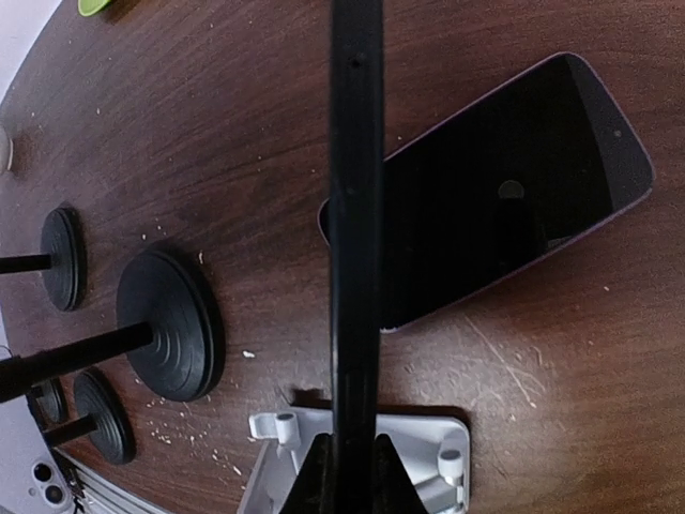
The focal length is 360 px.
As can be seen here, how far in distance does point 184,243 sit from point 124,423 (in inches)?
8.34

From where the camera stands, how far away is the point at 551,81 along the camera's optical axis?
12.3cm

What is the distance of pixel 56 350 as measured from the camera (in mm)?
152

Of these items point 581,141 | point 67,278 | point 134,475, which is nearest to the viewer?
point 581,141

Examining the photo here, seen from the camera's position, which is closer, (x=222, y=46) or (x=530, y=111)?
(x=530, y=111)

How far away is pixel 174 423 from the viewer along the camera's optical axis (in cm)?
25.1

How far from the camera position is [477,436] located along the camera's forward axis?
15.6cm

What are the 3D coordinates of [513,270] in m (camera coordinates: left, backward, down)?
(-0.068, -0.139, 0.006)

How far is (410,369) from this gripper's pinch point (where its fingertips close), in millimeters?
81

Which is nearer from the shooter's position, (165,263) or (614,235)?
(614,235)

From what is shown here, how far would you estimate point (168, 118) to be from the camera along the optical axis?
22.5cm

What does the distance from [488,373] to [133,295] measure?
23.2 centimetres

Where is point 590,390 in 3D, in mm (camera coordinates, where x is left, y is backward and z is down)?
(-111, -133, 62)

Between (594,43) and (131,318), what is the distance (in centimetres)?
32.5

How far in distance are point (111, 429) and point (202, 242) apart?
23.8cm

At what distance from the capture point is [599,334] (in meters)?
0.131

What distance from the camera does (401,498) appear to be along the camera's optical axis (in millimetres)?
60

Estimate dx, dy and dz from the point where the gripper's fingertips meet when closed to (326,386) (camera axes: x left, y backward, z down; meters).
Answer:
(0.013, -0.096, 0.016)

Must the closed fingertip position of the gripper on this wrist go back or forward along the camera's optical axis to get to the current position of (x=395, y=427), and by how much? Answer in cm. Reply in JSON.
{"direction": "forward", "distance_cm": 7.4}

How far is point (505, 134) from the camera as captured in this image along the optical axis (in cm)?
13.5

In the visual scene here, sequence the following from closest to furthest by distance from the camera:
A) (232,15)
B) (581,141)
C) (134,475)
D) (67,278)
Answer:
(581,141), (232,15), (67,278), (134,475)

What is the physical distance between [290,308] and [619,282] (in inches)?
6.43

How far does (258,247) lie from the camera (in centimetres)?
19.9

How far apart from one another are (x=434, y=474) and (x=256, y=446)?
0.123 meters

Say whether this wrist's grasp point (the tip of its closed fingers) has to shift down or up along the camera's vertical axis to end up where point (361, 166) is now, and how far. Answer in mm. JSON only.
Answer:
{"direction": "up", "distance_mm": 67}

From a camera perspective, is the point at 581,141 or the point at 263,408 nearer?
the point at 581,141

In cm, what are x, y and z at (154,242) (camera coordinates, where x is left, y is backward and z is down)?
(14.0, -23.9, -0.9)
